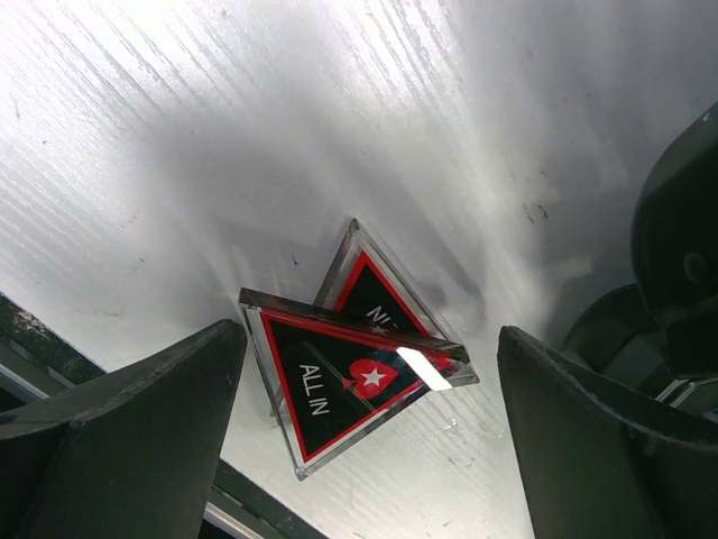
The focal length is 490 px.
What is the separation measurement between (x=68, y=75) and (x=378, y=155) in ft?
0.253

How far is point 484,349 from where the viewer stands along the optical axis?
16.9cm

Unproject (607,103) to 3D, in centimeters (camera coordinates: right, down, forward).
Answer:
(7.1, -4.7, 13.5)

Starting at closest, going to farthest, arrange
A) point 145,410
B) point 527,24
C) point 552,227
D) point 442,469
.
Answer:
point 145,410
point 527,24
point 552,227
point 442,469

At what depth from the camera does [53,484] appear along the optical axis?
66mm

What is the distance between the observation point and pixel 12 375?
166 millimetres

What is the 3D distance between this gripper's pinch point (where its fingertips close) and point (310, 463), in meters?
0.050

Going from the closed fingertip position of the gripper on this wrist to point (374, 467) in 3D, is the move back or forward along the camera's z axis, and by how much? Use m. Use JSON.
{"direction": "forward", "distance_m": 0.039}

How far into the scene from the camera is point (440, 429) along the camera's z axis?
0.183m

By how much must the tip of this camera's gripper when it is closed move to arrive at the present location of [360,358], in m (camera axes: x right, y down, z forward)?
(-0.002, 0.008, -0.004)

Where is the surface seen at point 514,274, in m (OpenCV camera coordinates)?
(0.051, 0.002, 0.156)

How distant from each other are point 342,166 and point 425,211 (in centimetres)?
2.8

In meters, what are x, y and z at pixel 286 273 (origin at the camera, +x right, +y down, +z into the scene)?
(-0.021, 0.001, 0.147)

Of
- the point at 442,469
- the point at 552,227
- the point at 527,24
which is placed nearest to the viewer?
the point at 527,24

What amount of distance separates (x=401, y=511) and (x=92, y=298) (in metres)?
0.146

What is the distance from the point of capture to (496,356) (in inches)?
6.72

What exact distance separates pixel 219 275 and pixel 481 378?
0.323ft

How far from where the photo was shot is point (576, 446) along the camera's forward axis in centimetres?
8.2

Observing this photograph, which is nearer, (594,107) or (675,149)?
(675,149)

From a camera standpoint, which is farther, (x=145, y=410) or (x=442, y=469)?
(x=442, y=469)

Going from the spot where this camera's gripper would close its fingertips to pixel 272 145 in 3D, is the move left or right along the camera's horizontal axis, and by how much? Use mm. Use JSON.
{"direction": "left", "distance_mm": 26}

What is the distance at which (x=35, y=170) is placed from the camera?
127mm

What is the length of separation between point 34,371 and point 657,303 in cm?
18.8

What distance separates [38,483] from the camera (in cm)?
6.4

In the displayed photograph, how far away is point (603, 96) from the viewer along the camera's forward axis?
5.26 inches

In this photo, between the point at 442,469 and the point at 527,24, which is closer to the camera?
the point at 527,24

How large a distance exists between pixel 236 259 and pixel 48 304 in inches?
2.17
